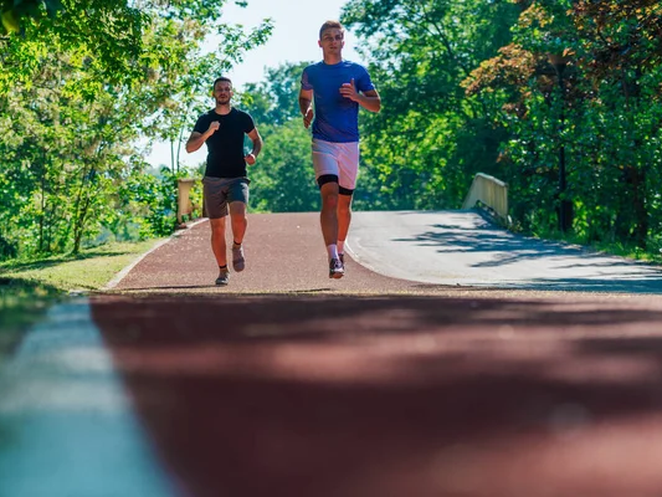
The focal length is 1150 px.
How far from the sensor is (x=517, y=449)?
1.98 meters

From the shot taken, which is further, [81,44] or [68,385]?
[81,44]

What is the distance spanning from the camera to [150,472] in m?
1.90

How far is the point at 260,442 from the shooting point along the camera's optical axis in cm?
206

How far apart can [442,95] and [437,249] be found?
3180 cm

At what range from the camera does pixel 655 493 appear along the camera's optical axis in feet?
5.58

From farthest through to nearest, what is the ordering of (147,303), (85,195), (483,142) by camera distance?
(483,142), (85,195), (147,303)

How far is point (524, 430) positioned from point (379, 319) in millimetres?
2579

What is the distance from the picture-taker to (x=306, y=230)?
84.7 ft

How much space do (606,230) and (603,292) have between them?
26493 mm

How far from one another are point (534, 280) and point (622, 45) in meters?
5.01

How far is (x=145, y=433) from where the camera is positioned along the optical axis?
7.04 feet

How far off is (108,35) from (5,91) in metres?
6.37

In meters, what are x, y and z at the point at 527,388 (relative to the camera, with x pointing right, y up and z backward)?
(0.45, -0.32, -2.65)

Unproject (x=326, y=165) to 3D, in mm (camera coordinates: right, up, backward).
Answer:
(-47, 774, -10742)

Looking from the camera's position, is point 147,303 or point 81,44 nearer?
point 147,303

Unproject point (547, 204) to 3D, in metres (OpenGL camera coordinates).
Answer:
(6.75, 1.38, -35.83)

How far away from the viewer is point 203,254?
1984 centimetres

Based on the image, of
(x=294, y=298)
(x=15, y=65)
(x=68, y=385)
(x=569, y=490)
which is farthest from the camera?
(x=15, y=65)

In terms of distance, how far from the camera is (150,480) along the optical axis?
1858 millimetres

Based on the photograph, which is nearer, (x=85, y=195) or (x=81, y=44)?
(x=81, y=44)

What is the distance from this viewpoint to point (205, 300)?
6.57 meters

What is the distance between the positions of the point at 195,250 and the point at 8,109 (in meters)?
13.3
